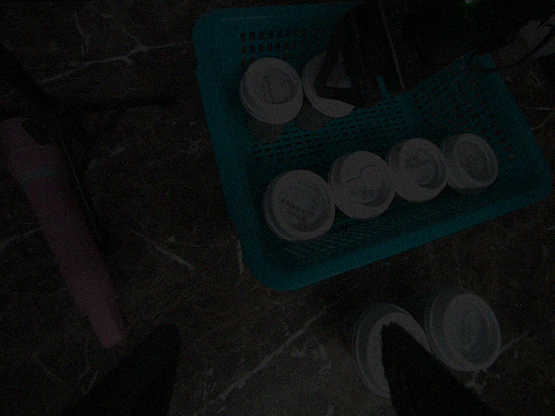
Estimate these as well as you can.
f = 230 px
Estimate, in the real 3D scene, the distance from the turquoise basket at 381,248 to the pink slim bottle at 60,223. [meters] Straight line: 0.300 m.
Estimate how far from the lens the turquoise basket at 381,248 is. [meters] The camera is 0.200 m from the turquoise basket at 381,248.
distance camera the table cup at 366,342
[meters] Close to 0.206 m.
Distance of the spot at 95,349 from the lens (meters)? It's roughly 0.236 m from the lens.
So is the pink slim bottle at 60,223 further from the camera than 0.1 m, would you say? Yes.
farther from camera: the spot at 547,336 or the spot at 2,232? The spot at 547,336, I'd say.
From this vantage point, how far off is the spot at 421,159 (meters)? Close to 0.270 m.
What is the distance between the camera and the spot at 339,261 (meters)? Roughly 0.191 m from the viewpoint.
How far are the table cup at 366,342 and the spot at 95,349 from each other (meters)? Around 0.262 m.
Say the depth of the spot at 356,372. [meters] 0.272 m, roughly.
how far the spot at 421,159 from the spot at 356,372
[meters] Around 0.244 m, point to point.
